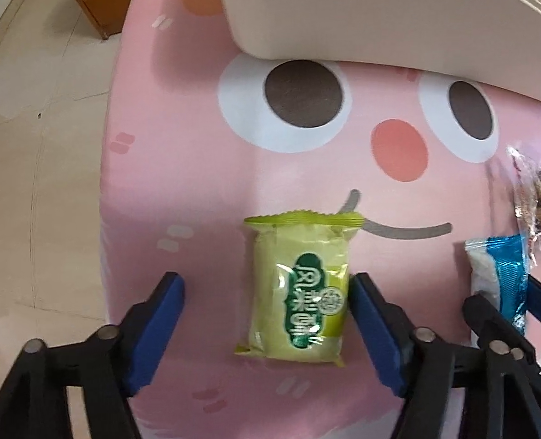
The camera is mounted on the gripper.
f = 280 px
Prompt: As seen in the photo, which lies farther from the camera: point (405, 114) or the green snack packet at (299, 289)? Reply in plain English.
Response: It's point (405, 114).

Prompt: What distance is point (301, 282) from the camera at in cm? Reply in plain English.
Response: 10.4 centimeters, roughly.

Prompt: Need depth of point (248, 335) from the camera. In cm, please. Reply in plain English.
Response: It's about 11.7 centimeters away.

Prompt: In three-dimensional space, how far apart are the green snack packet at (299, 289) and point (463, 67) in cm? Reply in plain English.
Response: approx 15.2 centimeters

Prompt: depth of point (463, 67)
In cm, please. Reply in plain English.
Response: Estimated at 11.6 centimeters.

Prompt: Figure out whether point (346, 0) or point (193, 206) is nearer the camera. Reply in plain English.
Response: The closer one is point (346, 0).

